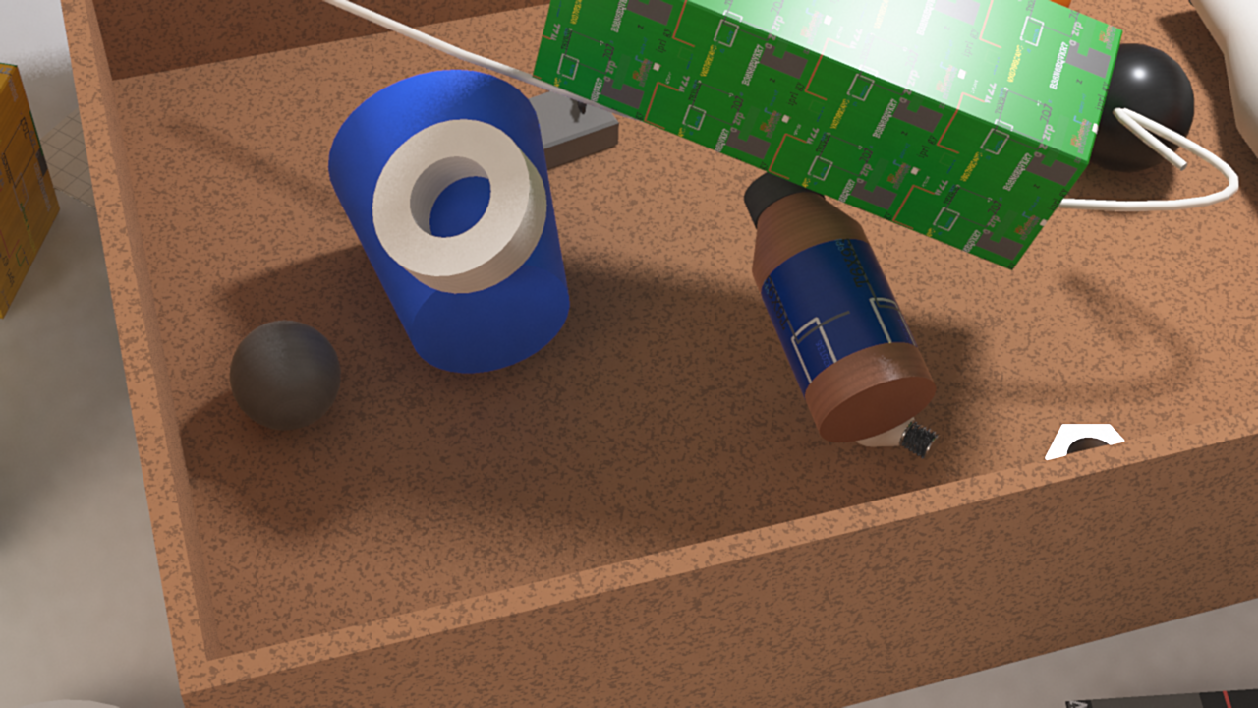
Query: Pick the nearer of the surface at 1179,318 and the surface at 1005,624.
A. the surface at 1005,624
B. the surface at 1179,318
Result: A. the surface at 1005,624
Query: Please give distance of the bottle seen at 834,314 from the ball seen at 285,375.
A. 47 mm
B. 208 mm
C. 439 mm
D. 99 mm
Result: B. 208 mm
Query: Farther one, the bottle seen at 834,314 or the surface at 125,16?
A. the bottle seen at 834,314
B. the surface at 125,16
Result: B. the surface at 125,16
Query: Give me the range from the camera to the ball seen at 285,375.
A. 717 mm
B. 502 mm
Result: A. 717 mm
Query: Identify the one closer to the camera: the surface at 1121,88 or the surface at 1077,93.
A. the surface at 1077,93
B. the surface at 1121,88
Result: A. the surface at 1077,93
Query: How far away does the surface at 738,504 sit from the point where this was shot?
A. 505 mm
B. 732 mm
Result: B. 732 mm
Query: how far is it the surface at 1200,371 to the surface at 125,16
A. 980 mm
B. 1386 mm
C. 490 mm
D. 693 mm
Result: C. 490 mm
